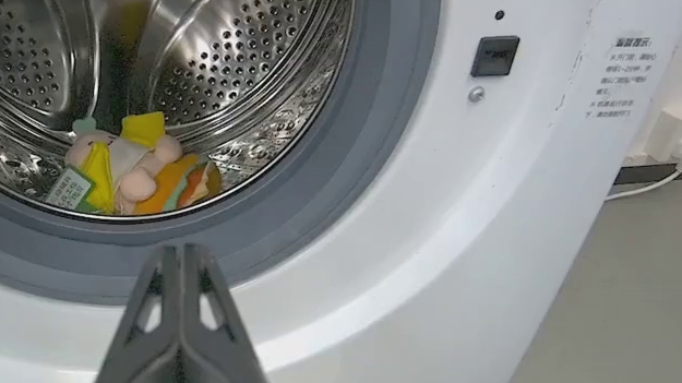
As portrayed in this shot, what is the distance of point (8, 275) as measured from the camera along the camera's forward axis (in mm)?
318

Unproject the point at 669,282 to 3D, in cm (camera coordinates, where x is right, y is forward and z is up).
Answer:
(53.6, 103.4, -15.7)

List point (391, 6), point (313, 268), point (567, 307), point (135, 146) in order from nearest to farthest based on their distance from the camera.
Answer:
point (391, 6), point (313, 268), point (135, 146), point (567, 307)

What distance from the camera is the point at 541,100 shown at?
1.189 feet

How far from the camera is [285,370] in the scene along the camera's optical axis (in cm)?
41.1

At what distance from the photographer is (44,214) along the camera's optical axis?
1.280 feet

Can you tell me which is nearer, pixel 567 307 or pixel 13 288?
pixel 13 288

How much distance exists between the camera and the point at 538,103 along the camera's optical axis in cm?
36.4

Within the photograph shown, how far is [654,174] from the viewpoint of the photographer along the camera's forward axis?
1.294 meters

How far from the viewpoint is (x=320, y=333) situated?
16.28 inches

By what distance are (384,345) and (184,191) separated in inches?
8.98

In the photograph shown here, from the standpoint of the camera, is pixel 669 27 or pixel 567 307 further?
pixel 567 307

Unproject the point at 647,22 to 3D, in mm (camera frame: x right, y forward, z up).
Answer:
(158, 343, 88)

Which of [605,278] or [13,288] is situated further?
[605,278]

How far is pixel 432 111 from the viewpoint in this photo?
0.356 m

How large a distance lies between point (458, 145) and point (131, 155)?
312mm

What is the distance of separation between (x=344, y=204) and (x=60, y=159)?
32.9 cm

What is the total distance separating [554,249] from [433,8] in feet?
0.648

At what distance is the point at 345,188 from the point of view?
363mm

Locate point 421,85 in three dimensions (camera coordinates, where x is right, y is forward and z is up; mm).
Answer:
(44, 344, 61)

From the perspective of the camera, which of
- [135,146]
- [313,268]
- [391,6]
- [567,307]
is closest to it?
[391,6]

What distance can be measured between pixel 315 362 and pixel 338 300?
2.13 inches

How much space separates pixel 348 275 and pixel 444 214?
7.7 centimetres
